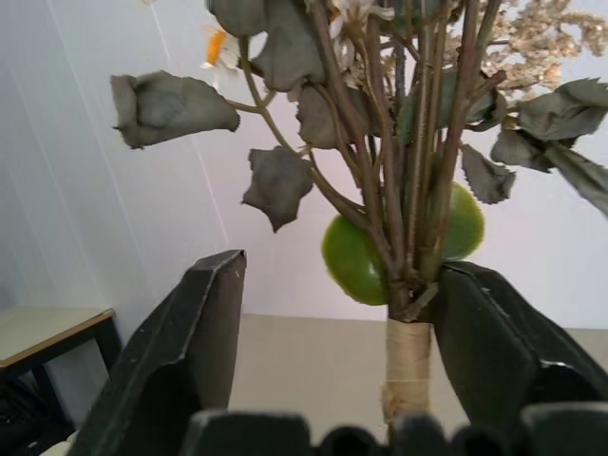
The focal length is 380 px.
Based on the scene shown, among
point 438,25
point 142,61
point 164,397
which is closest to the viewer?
point 164,397

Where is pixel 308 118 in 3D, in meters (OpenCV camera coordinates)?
(0.002, -0.029, 0.101)

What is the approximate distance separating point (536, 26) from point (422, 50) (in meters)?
0.054

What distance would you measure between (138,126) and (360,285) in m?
0.076

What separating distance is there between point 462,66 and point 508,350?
2.88 inches

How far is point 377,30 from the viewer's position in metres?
0.093

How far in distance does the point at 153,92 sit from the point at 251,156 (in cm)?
3.2

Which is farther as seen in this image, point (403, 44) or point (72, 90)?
point (72, 90)

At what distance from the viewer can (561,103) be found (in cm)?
10.8

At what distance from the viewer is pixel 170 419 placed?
0.064 meters

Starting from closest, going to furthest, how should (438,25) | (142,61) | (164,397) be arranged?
(164,397) → (438,25) → (142,61)

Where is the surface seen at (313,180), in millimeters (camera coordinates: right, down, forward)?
(4, -13, 103)

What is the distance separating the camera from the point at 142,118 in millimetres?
103

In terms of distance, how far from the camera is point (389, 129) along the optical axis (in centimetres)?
9.8

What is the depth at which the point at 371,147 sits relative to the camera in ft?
0.332

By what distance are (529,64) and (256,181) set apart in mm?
96

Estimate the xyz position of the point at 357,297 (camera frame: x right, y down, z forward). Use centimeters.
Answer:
(1.7, 2.0, 10.9)

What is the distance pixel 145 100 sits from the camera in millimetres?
103

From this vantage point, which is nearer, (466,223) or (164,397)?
(164,397)

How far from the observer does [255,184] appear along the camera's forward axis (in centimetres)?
10.7

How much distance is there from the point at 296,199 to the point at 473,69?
2.32 inches

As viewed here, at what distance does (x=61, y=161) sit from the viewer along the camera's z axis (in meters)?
0.934

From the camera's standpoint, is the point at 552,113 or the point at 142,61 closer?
the point at 552,113
